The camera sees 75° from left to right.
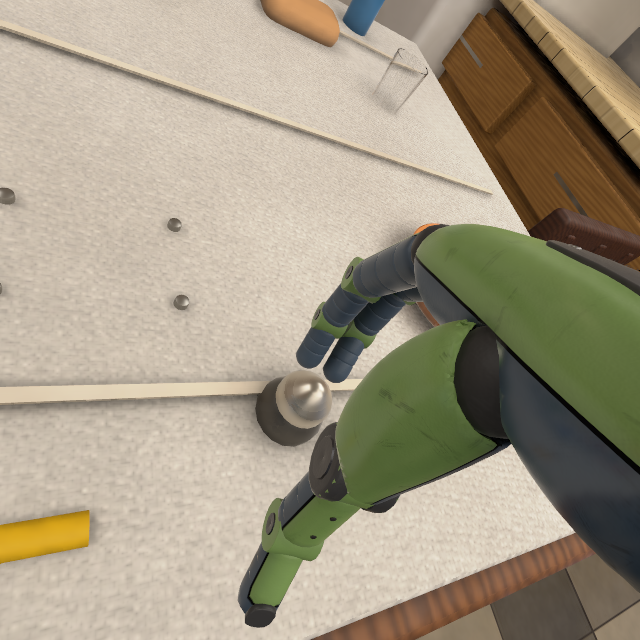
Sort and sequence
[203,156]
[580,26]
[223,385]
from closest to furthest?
1. [223,385]
2. [203,156]
3. [580,26]

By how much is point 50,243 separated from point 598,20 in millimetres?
2456

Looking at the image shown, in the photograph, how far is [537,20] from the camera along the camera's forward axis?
143.7 cm

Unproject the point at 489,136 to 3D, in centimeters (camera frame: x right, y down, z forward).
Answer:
(67.6, -73.2, 166.9)

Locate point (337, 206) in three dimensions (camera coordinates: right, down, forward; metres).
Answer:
(0.022, -0.144, 0.530)

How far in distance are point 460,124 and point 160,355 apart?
88.2 centimetres

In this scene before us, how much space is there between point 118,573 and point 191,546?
0.136 ft

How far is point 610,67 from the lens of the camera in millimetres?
1864

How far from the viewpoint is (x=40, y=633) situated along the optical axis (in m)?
0.209

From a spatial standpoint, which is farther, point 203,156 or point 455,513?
point 203,156

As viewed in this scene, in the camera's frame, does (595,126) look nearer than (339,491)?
No

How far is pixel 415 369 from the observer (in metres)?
0.084

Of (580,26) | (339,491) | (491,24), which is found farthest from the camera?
(580,26)

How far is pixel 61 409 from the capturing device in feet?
0.866

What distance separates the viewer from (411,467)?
9.1 cm

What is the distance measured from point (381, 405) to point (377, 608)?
27.9 cm

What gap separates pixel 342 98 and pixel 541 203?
3.347 feet

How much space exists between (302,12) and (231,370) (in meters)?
0.696

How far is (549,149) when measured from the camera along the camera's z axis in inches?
55.64

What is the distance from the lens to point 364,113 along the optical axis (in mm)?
713

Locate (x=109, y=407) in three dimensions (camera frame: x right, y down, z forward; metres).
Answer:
(-0.140, 0.058, 0.278)

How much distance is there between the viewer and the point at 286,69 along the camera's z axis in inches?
25.84
